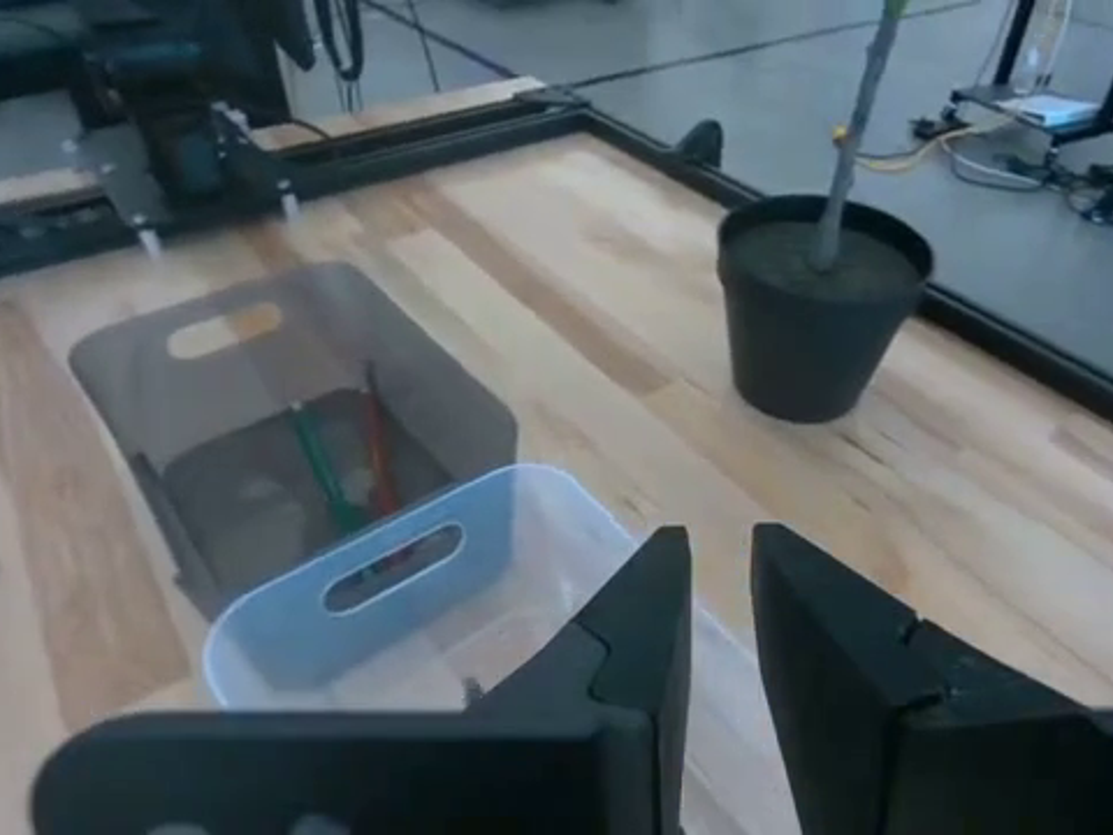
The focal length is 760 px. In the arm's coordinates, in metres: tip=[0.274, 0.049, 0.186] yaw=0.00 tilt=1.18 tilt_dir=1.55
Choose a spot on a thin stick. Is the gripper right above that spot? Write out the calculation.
Thin stick: at (828, 228)
Spot straight below the gripper: below the picture
Error right in the picture: about 0.094 m
Error up in the picture: about 0.307 m
Picture right, in the arm's axes = (cos(yaw), sin(yaw)) = (cos(0.00), sin(0.00)) = (1.000, 0.000)
Picture up, in the arm's axes = (-sin(yaw), cos(yaw)) = (0.000, 1.000)
Move = error right * picture right + error up * picture up = 0.094 * (1.000, 0.000) + 0.307 * (0.000, 1.000) = (0.094, 0.307) m
New position = tip + move = (0.274, 0.049) + (0.094, 0.307) = (0.368, 0.356) m
Distance to move = sqrt(0.094^2 + 0.307^2) = 0.321 m
Lined up (within 0.02 m)? 0.321 >= 0.02, so no
